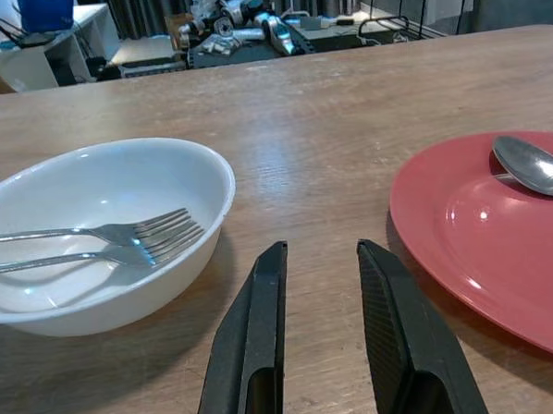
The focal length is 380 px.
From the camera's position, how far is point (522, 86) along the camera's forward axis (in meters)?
0.416

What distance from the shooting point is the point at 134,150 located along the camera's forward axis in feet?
0.828

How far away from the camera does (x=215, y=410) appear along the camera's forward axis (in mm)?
61

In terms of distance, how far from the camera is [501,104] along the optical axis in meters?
0.382

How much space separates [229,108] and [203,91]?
0.257ft

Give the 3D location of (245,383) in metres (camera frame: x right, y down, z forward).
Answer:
(-0.005, 0.029, 0.063)

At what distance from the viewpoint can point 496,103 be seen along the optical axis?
0.388m

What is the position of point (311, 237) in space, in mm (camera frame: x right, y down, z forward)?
(22, 20, 238)

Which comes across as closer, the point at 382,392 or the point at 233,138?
the point at 382,392

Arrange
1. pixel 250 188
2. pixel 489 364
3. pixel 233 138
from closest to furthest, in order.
pixel 489 364 → pixel 250 188 → pixel 233 138

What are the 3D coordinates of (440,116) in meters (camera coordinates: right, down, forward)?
(0.164, -0.090, 0.372)

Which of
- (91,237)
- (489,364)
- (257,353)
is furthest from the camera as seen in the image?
(91,237)

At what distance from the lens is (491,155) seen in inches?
10.73

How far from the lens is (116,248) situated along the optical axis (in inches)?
8.88

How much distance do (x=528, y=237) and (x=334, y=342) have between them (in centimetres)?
13.3

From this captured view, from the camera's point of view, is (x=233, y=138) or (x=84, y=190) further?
(x=233, y=138)

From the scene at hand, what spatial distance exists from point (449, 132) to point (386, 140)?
2.40 inches

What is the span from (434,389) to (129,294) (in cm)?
12.2

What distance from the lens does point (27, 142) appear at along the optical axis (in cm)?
40.9

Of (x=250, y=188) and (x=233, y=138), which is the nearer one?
(x=250, y=188)

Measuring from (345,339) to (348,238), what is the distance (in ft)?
0.238

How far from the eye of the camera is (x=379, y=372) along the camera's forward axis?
80 millimetres

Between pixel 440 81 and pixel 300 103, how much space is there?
176mm
